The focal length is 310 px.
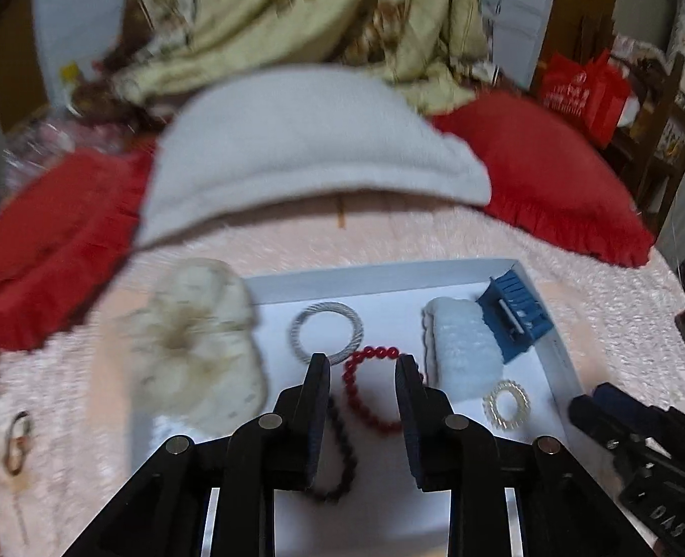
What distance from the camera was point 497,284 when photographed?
0.732ft

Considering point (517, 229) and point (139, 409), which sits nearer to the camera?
point (139, 409)

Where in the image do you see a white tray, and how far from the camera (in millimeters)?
[390, 274], 257 millimeters

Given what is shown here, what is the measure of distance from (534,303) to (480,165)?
18.5 cm

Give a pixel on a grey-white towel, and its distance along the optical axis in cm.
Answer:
(304,139), 27.9 cm

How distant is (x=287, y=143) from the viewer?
277mm

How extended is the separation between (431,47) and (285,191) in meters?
0.72

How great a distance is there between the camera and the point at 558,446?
0.06m

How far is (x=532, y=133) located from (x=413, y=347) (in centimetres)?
36.0

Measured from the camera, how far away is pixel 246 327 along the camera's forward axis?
214 millimetres

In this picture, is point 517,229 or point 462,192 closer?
point 462,192

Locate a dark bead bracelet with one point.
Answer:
(348, 460)

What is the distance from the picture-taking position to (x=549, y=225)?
1.063 ft

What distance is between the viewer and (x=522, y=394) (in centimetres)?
20.9

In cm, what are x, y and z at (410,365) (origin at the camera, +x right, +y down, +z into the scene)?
(2.4, 3.1, 10.5)

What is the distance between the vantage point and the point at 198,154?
27.4cm

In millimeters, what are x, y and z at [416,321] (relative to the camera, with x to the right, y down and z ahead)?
(62, 36, 253)

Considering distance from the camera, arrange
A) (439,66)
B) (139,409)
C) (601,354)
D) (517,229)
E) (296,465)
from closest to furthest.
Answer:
(296,465)
(139,409)
(601,354)
(517,229)
(439,66)

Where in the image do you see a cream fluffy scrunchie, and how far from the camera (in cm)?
[199,340], 19.8 cm

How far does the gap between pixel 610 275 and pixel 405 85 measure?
2.306 ft

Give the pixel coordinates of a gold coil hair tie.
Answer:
[506,405]

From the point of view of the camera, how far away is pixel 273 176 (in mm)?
280

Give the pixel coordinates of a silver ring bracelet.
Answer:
(328,332)
